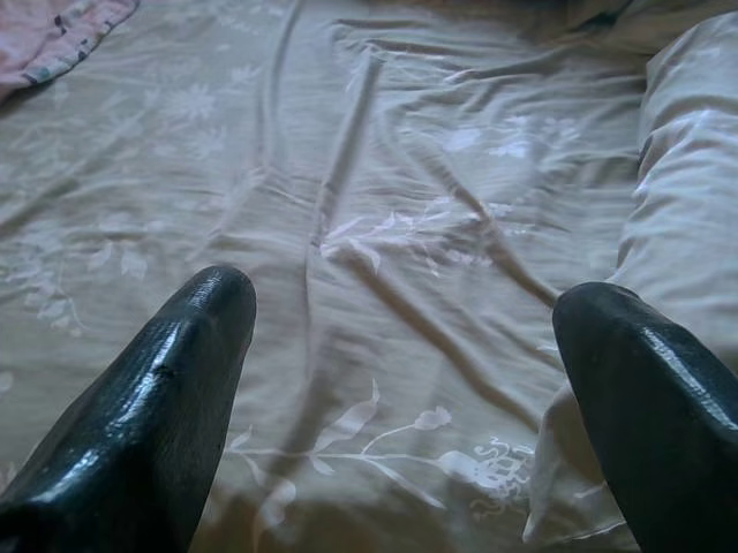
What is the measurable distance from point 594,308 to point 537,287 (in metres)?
0.351

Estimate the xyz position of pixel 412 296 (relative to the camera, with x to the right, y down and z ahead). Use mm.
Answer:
(41, 19, 413)

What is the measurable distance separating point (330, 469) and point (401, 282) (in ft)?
0.567

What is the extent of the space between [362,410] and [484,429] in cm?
9.2

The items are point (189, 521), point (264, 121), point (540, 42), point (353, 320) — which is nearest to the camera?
point (189, 521)

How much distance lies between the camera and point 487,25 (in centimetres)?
76.2

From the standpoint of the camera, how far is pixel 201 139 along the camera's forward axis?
592mm

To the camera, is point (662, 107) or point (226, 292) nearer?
point (226, 292)

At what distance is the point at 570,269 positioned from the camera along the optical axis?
433 mm

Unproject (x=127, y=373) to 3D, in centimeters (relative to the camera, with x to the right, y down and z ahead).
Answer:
(-3.2, 1.3, 6.2)

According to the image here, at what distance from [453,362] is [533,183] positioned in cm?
25.1

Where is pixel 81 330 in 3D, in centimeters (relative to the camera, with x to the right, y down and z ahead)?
(-25.4, 4.8, 41.0)

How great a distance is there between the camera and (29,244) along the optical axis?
1.578 ft

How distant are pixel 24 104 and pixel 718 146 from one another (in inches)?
33.31

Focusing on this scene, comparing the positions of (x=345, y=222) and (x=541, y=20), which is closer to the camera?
(x=345, y=222)

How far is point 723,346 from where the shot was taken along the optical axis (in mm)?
264

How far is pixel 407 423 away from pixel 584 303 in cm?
27.2

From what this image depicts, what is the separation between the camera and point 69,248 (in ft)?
1.565

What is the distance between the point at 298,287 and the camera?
424mm

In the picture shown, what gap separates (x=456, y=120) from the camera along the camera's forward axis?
1.976ft

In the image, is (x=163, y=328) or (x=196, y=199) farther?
(x=196, y=199)

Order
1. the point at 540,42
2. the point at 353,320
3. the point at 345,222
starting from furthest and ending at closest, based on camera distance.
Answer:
the point at 540,42
the point at 345,222
the point at 353,320

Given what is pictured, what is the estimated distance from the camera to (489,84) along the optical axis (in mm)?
652
